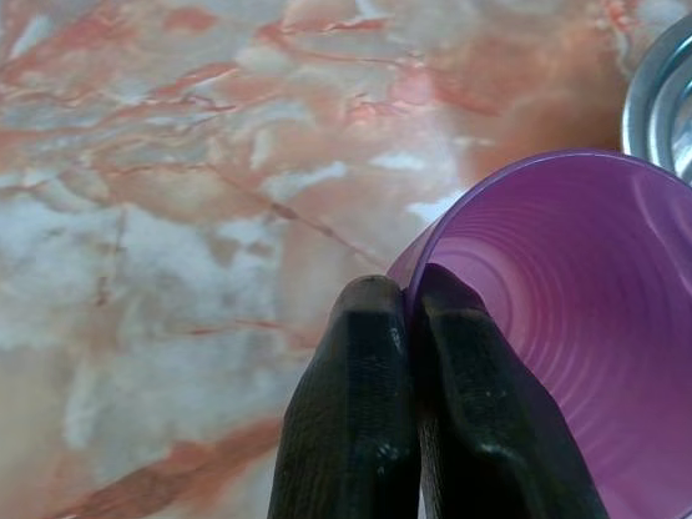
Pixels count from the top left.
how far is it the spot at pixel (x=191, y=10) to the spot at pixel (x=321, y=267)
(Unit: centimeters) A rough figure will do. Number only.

17

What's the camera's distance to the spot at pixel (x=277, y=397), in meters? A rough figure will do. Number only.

0.19

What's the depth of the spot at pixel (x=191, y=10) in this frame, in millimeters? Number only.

270

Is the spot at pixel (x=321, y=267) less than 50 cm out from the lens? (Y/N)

Y

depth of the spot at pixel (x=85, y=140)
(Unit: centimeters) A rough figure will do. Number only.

24

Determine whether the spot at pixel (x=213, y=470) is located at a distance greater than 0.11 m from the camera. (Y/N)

Y

